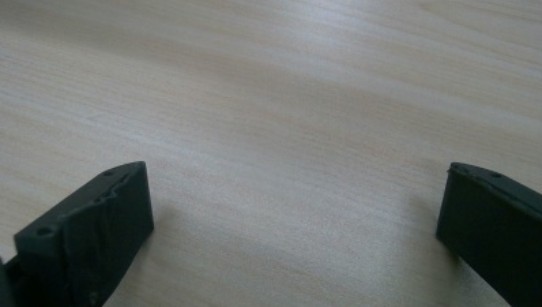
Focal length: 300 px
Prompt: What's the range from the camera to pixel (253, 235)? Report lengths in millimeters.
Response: roughly 101 mm

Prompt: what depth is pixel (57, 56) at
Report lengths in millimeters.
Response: roughly 133 mm

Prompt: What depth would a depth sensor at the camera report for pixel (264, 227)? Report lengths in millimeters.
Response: roughly 102 mm

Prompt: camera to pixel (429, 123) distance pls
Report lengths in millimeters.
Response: roughly 120 mm

